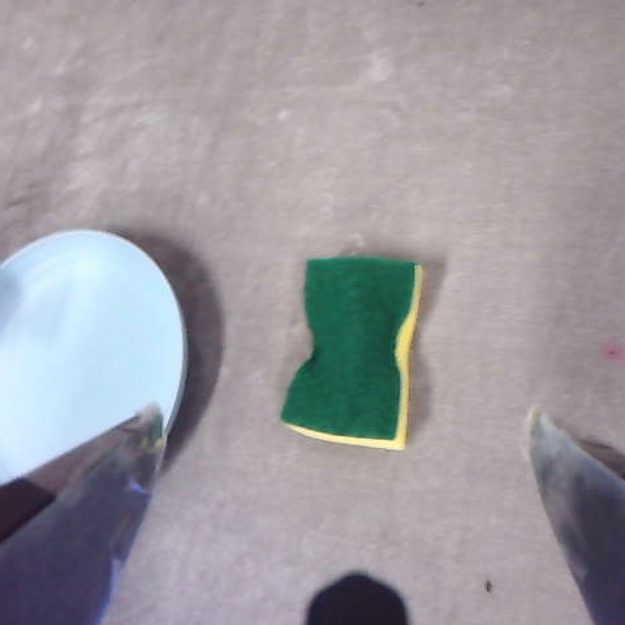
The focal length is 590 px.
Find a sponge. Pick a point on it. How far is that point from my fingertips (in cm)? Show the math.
Where the fingertips would meet: pixel (347, 424), depth ≈ 13.4 cm
Sponge: pixel (357, 347), depth ≈ 31.3 cm
Forward = object depth - fingertip depth = 31.3 - 13.4 = 17.9 cm
Right of the fingertips ≈ 0.5 cm
Down from the fingertips ≈ -0.7 cm
Straight-line distance = sqrt(forward^2 + right^2 + down^2) = sqrt(17.9^2 + 0.5^2 + (-0.7)^2) = 17.9 cm
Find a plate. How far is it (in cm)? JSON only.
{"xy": [57, 358], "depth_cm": 41.7}
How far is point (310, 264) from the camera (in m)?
0.357
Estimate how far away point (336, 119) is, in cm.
40.6
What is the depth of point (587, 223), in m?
0.327
